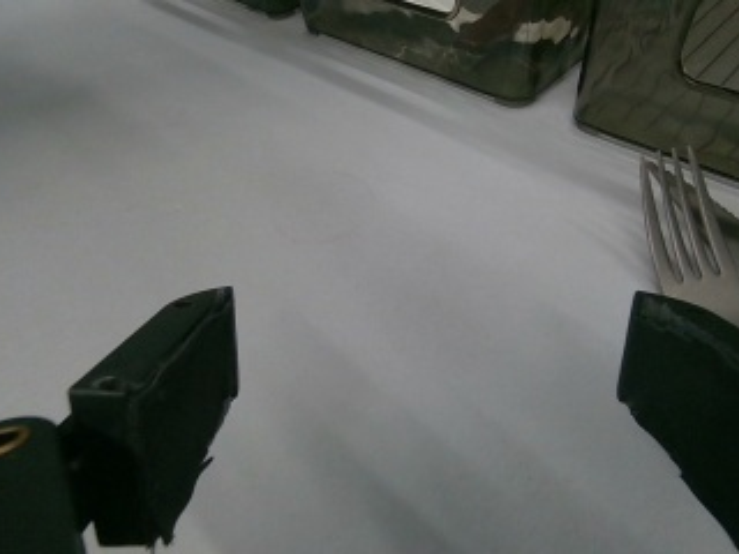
Can you tell me whether the fork at <691, 248> or the surface at <84, 481> is closer to the camera? Answer: The surface at <84, 481>
How far off is the fork at <691, 248> from the surface at <158, 88> (meters)? Answer: Around 0.261m
How far is the surface at <396, 529> from where the picture was taken (meters)? Answer: Around 0.118m
Depth of the surface at <474, 375> from the viewer (meters)? Answer: Around 0.140m
What is the direct line distance between the surface at <396, 529> and the surface at <225, 518> (meters)? Answer: Around 0.043m
what depth is the surface at <225, 518> at
Measure in meters. Answer: Around 0.125m
How far does the surface at <158, 88> lie from the point of view of this shot (meters)? Answer: Around 0.271m
How far is the surface at <296, 405> from the surface at <84, 481> (meters)? Answer: Around 0.080m
